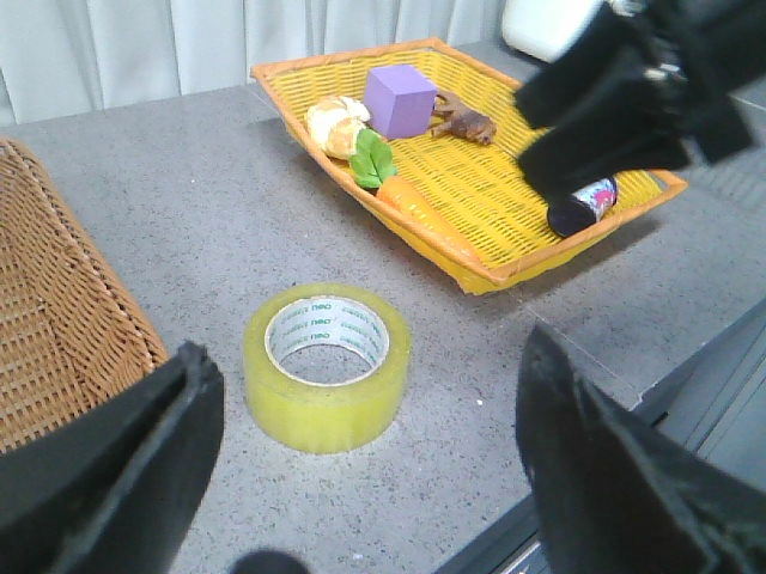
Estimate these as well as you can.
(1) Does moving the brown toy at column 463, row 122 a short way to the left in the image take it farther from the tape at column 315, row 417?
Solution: No.
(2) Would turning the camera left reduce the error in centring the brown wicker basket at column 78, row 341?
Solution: Yes.
